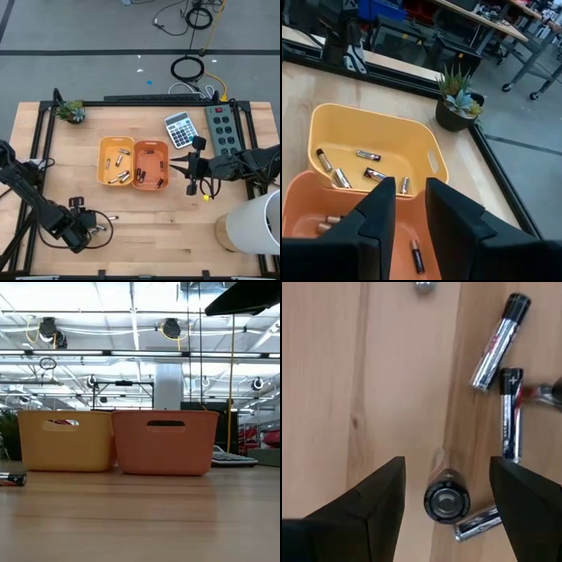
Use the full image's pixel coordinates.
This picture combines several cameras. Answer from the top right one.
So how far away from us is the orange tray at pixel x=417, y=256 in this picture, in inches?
About 13.0 inches.
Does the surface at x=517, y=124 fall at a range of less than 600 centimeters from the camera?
yes
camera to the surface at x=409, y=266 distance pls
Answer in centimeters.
Somewhere near 32.4 centimeters.
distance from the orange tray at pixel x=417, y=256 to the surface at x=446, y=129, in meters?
About 0.347 meters apart.
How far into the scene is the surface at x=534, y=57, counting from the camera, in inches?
Estimated at 129.4 inches.
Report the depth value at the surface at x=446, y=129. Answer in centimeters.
Around 62.2 centimeters.
